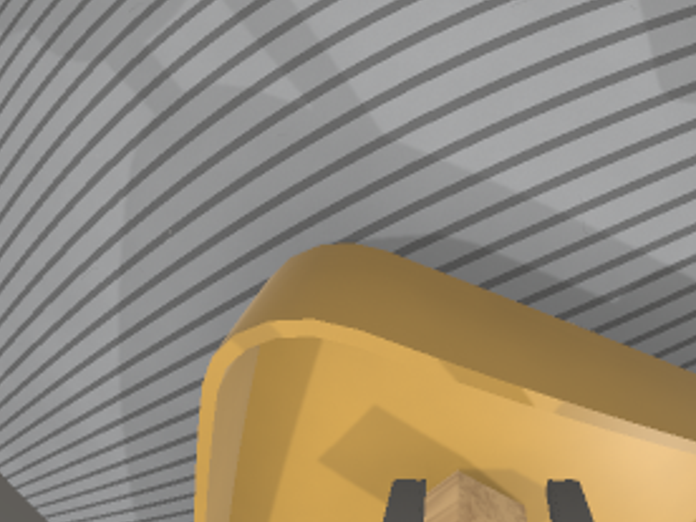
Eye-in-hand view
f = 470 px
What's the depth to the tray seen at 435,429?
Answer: 15.4cm
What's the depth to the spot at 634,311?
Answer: 12.7cm
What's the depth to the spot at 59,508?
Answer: 25.7cm
